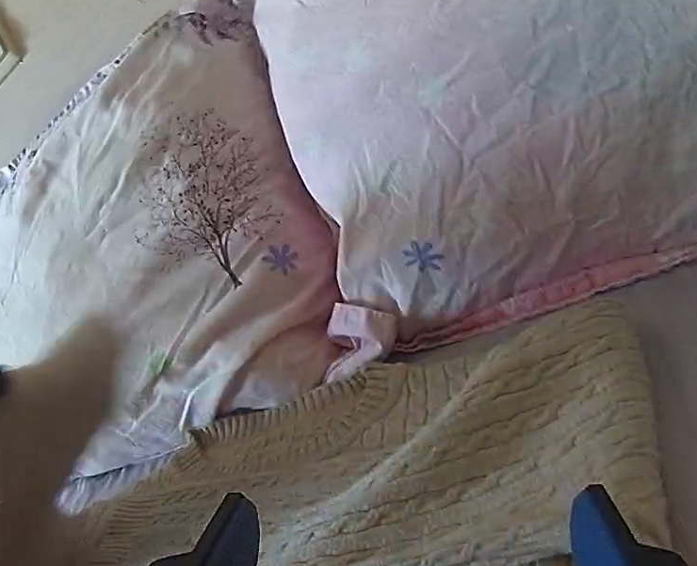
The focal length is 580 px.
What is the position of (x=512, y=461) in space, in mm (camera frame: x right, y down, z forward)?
(78, 85, 259)

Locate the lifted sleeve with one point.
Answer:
(41, 463)

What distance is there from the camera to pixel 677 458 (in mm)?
210

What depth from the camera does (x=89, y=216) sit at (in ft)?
1.490

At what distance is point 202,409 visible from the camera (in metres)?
0.456

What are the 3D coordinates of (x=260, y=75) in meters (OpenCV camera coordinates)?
(-0.072, -0.165, 0.439)

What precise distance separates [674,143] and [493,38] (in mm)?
118

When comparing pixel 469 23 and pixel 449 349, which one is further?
pixel 449 349

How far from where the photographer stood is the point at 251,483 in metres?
0.367

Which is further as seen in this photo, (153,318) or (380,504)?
(153,318)

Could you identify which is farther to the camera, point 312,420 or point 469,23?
point 312,420

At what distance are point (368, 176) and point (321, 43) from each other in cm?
9.6

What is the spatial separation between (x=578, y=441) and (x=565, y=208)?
142 millimetres

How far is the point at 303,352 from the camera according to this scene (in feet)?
1.428

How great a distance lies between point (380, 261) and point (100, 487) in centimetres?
37.4

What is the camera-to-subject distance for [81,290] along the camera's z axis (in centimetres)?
46.8

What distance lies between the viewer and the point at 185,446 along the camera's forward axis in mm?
467

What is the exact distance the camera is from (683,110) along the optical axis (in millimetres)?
272
